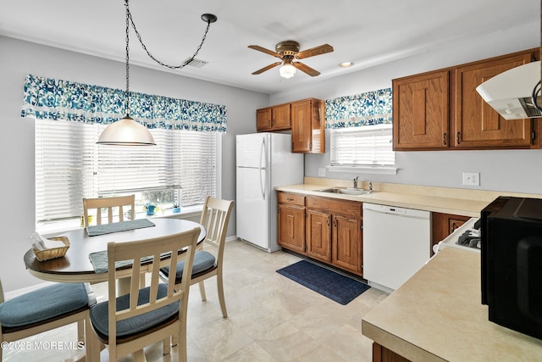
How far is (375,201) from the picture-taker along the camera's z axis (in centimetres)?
288

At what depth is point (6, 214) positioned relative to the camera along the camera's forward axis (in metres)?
2.76

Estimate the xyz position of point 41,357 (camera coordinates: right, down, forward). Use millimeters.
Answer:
(-1629, 1248, 1963)

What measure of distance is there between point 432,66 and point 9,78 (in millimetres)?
4384

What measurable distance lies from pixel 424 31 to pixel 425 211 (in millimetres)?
1704

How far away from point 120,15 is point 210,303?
2.70 metres

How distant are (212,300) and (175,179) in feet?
6.55

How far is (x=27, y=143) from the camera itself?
2850 mm

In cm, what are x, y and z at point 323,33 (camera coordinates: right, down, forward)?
(51, -143, 269)

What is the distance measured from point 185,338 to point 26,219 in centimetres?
239

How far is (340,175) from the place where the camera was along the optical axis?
402 centimetres

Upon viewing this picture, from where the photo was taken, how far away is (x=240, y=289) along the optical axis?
9.68 feet

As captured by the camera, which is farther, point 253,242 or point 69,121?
point 253,242

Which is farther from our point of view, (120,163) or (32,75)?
(120,163)

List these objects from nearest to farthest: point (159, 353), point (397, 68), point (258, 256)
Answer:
1. point (159, 353)
2. point (397, 68)
3. point (258, 256)

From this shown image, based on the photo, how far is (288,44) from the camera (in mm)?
2818

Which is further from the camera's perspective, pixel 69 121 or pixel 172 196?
pixel 172 196

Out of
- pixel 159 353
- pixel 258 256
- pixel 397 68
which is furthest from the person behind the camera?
pixel 258 256

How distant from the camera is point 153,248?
1.46 meters

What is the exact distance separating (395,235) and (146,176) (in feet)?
10.4

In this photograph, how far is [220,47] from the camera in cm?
305

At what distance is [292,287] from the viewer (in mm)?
2996

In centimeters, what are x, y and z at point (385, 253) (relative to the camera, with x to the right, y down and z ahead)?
(117, 73, 282)
